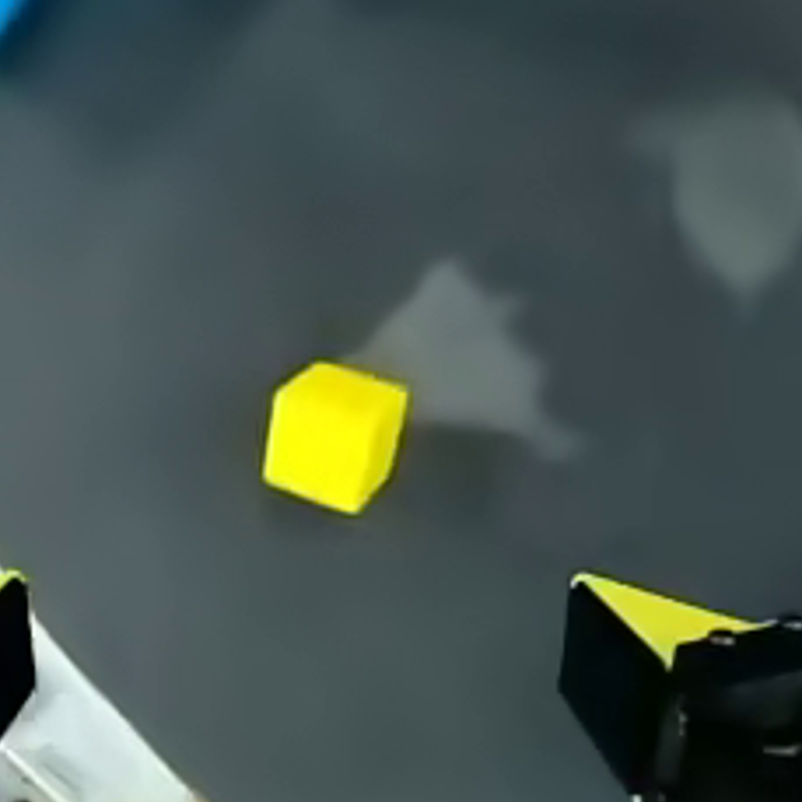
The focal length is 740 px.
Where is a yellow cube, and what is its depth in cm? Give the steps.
Position in the image: (334, 436)
Opposite edges: (312, 501), (352, 370)
Size in the image = sqrt((352 - 312)**2 + (501 - 370)**2) = 137 px
Physical size ~ 4.0 cm
Distance = focal length * physical size / size in the image = 740 * 4.0 / 137 = 21.6 cm
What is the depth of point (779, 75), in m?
0.15
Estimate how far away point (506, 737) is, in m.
0.23
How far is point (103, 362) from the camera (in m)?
0.27
